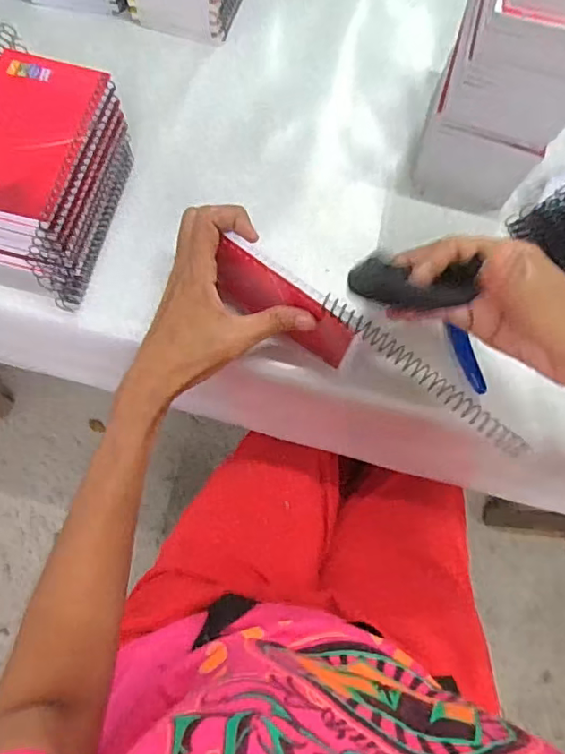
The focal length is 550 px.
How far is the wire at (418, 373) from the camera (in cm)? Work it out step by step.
Opposite edges: (325, 300), (529, 449)
True size ~ 15.5 cm
Size in the image = sqrt((529 - 325)**2 + (449 - 300)**2) = 253 px
Distance = focal length * true size / size in the image = 550 * 15.5 / 253 = 33.7 cm
